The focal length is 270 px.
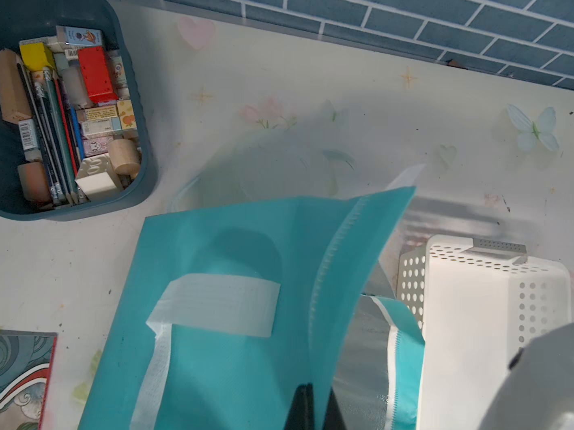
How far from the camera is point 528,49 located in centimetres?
44.3

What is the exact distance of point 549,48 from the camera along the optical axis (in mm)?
434

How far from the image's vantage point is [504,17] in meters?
0.40

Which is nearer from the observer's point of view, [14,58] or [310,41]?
[14,58]

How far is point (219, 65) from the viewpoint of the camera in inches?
16.65

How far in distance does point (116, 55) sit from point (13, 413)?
410mm

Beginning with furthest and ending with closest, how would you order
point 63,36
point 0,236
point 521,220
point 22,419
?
point 521,220, point 63,36, point 0,236, point 22,419

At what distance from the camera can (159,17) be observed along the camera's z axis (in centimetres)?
42.8

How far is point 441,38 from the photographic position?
1.465ft

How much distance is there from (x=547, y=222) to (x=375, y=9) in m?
0.43

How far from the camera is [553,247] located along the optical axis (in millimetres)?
417

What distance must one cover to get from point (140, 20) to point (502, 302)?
2.175 ft

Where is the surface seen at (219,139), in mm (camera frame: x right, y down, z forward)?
(-92, -96, 400)

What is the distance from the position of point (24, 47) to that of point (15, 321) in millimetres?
301

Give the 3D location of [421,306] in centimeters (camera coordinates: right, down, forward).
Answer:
(16.1, 10.4, 30.5)

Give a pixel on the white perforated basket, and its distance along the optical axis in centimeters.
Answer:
[481, 310], 38.1 centimeters

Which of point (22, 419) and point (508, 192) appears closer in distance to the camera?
point (22, 419)

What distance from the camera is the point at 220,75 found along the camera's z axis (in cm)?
42.0
